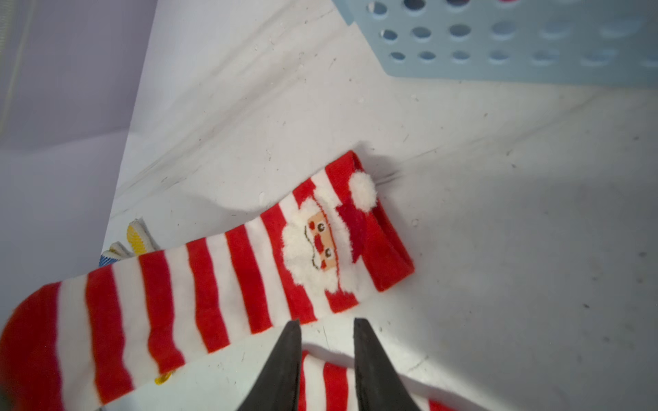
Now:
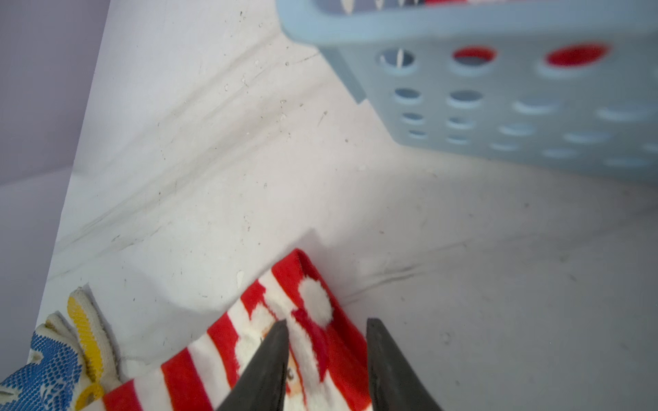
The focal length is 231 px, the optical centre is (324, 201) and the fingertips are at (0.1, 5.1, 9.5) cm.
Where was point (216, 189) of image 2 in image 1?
[244, 131]
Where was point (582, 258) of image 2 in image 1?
[521, 151]
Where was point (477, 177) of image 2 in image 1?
[448, 96]
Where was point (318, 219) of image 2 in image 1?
[324, 145]
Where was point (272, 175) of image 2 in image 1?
[290, 114]
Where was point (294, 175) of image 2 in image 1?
[307, 112]
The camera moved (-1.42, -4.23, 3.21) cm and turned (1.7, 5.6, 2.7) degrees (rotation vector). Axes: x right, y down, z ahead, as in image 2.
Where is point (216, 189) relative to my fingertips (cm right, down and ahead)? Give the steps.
In image 1: (244, 131)
Lens distortion: small, but non-square pixels can throw off triangulation
Estimated depth: about 17.5 cm
Right of the camera = (x - centre x) * depth / focal length = (216 - 324) * 17.5 / 231 = -8.2 cm
Down from the camera = (y - centre y) * depth / focal length = (189 - 201) * 17.5 / 231 = -0.9 cm
Offset = (right, down, depth) - fingertips = (-8.2, -0.9, 17.5) - (0.1, 5.1, 9.5) = (-8.3, -6.0, 8.0) cm
Is that point where the fingertips would close? no
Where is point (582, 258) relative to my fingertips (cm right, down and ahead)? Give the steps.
In image 1: (521, 151)
Lens distortion: small
With the camera's turn undone = (521, 151) rotated by (-1.7, -5.6, -2.7) degrees = (482, 153)
Shift in y = 153 - 258 = -105 px
Pixels from centre = 153 - 201 = -48 px
Depth = (focal length * move down - pixels from centre * move ahead) / shift = (231 * (-4.23) - (-48) * 3.21) / (-105) = (-977.13 - (-154.08)) / (-105) = -823.05 / (-105) = 7.8 cm
Right of the camera = (x - centre x) * depth / focal length = (582 - 324) * 7.8 / 231 = 8.7 cm
Down from the camera = (y - centre y) * depth / focal length = (258 - 201) * 7.8 / 231 = 1.9 cm
Offset = (right, down, depth) - fingertips = (8.7, 1.9, 7.8) - (0.1, 5.1, 9.5) = (8.6, -3.2, -1.7) cm
Is that point where the fingertips would close? no
